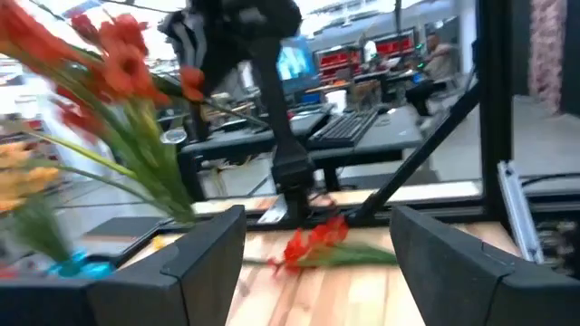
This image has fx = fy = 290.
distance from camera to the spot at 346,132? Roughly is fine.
0.98 meters.
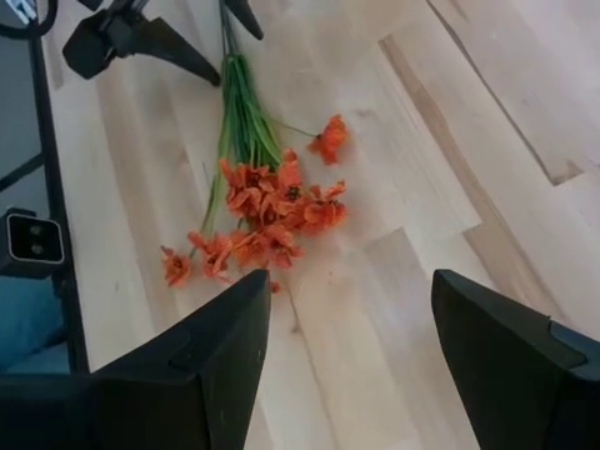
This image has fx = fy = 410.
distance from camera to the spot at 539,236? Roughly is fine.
0.22 meters.
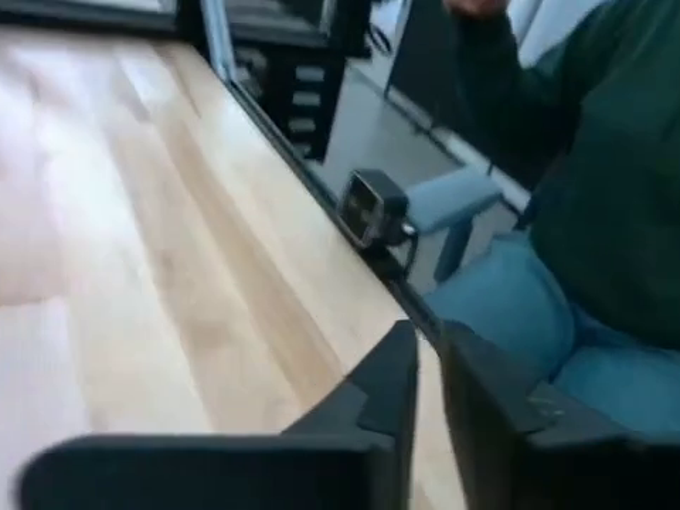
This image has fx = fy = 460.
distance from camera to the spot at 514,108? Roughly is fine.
0.55 meters.
